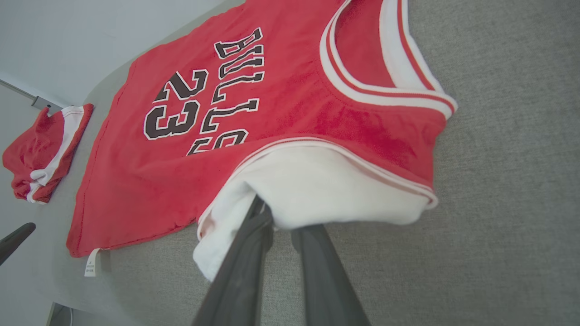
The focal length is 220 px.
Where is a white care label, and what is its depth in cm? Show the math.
Pixel: (91, 263)
Edges: (90, 276), (93, 249)
Span in pixels = √((93 − 90)² + (276 − 249)²) = 27 px
Actual span ≈ 2.9 cm
Distance from the camera = focal length × actual span / span in pixels = 220 × 2.9 / 27 = 23.6 cm
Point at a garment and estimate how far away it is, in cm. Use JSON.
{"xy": [278, 86], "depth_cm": 19.1}
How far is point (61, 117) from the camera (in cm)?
39.9
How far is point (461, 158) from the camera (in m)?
0.125
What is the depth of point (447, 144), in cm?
13.0
